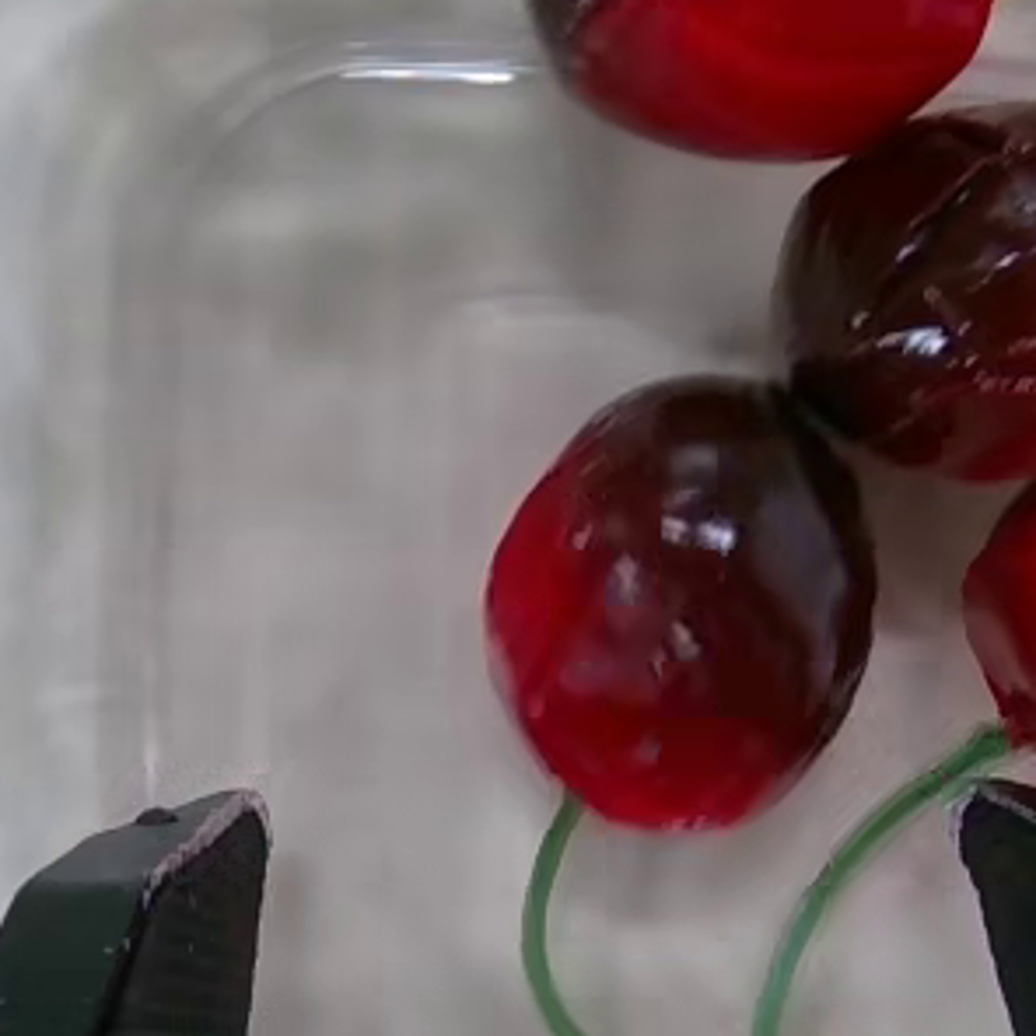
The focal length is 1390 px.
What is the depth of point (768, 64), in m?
0.083
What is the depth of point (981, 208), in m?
0.083
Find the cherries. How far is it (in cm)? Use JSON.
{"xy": [687, 596], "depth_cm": 9.1}
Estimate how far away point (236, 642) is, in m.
0.113
